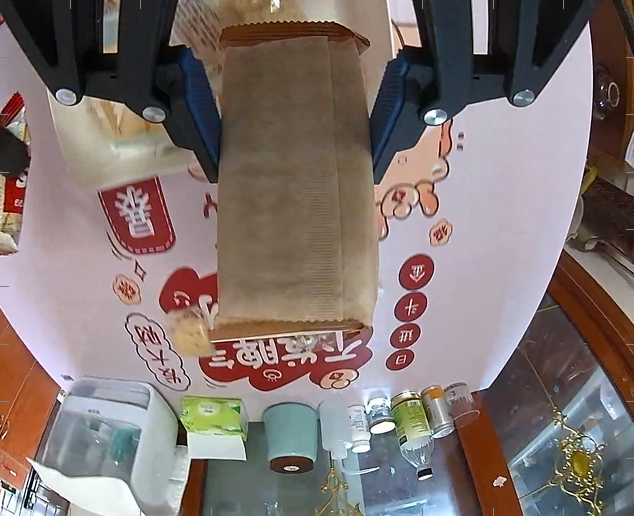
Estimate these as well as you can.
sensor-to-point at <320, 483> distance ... 540 mm
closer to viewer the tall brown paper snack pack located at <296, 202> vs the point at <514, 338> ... the tall brown paper snack pack located at <296, 202>
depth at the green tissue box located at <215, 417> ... 531 mm
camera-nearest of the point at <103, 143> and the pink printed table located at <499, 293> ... the point at <103, 143>
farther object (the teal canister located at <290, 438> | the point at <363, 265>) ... the teal canister located at <290, 438>
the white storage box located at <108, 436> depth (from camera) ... 425 mm
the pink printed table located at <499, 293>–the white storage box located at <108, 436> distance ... 766 mm
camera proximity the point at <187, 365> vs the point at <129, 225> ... the point at <129, 225>
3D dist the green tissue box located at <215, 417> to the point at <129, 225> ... 401 mm
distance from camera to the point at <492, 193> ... 371 mm
